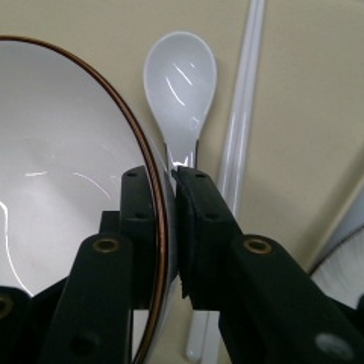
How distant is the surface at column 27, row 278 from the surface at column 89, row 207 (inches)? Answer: 2.2 inches.
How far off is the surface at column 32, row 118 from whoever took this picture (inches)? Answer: 6.1 inches.
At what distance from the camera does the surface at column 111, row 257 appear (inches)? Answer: 2.7 inches.
